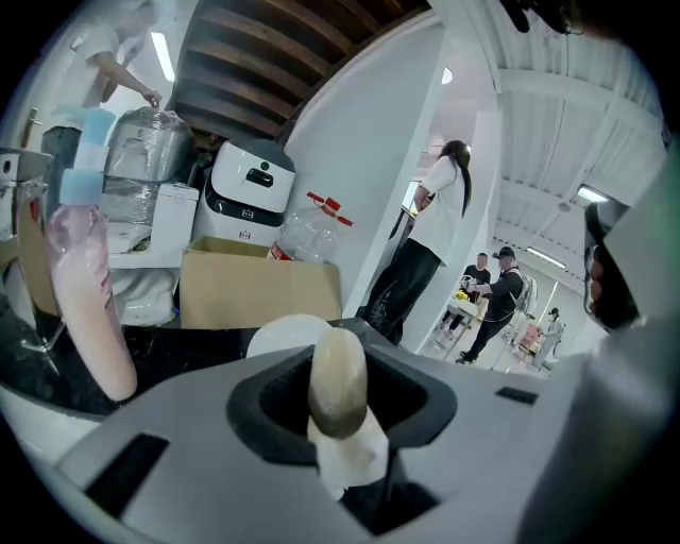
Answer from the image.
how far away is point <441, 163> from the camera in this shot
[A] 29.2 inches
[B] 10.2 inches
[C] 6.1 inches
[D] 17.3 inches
[A]
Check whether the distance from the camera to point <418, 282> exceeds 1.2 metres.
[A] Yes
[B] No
[B]
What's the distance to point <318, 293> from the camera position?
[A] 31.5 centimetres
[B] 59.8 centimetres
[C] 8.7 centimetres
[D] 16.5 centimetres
[B]
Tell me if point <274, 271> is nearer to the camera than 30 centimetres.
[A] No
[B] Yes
[A]
